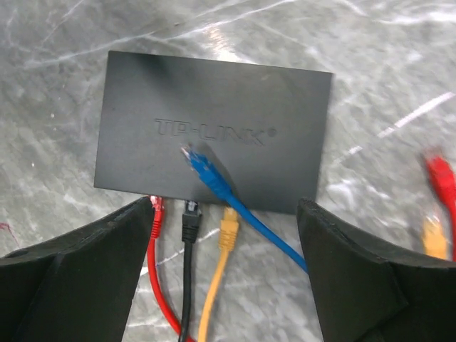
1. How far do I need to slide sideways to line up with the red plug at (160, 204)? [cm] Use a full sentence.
Measured sideways from the fingers, the position of the red plug at (160, 204) is 4.9 cm left.
